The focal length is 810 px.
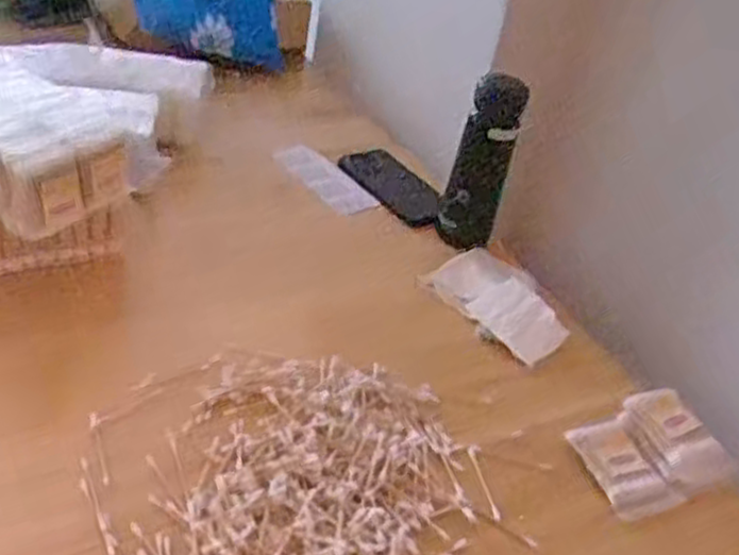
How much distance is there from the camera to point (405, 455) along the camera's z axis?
634mm

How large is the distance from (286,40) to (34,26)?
0.372 m

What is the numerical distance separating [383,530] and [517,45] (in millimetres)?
558

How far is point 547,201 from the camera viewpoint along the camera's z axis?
0.900 meters

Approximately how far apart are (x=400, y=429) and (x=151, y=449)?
0.637ft

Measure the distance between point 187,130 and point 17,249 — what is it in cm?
26.6

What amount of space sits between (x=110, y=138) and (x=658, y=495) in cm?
53.9

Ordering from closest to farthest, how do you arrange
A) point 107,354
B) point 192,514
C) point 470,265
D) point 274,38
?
point 192,514
point 107,354
point 470,265
point 274,38

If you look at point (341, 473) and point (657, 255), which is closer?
point (341, 473)

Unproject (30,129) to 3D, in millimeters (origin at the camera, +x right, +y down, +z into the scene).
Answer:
(-284, -124, 672)

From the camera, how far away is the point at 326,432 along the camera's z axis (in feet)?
2.077

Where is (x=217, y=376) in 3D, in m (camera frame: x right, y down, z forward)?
(-0.126, 0.082, 0.667)

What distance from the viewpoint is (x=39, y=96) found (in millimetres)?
715

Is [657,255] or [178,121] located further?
[178,121]

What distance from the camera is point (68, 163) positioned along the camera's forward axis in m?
0.671

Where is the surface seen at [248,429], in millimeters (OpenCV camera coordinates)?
(-94, 118, 627)

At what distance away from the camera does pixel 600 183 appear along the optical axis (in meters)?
0.821

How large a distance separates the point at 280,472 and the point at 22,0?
90.6 cm

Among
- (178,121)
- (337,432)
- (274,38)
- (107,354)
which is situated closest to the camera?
(337,432)

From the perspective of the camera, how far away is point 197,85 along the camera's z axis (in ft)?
3.126

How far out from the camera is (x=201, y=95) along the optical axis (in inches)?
37.46

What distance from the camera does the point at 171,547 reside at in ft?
1.792

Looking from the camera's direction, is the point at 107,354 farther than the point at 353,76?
No
